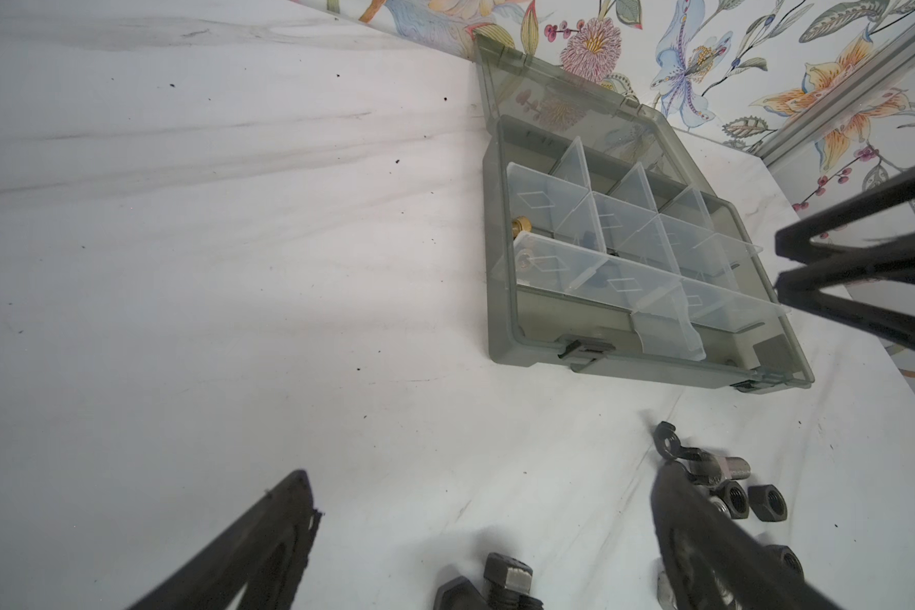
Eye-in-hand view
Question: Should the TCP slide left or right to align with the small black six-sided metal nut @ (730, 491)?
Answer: right

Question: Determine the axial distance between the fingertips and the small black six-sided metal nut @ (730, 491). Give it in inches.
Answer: 4.0 in

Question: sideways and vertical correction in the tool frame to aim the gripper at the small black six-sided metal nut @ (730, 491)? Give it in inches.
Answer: 7.0 in to the right, 5.7 in down

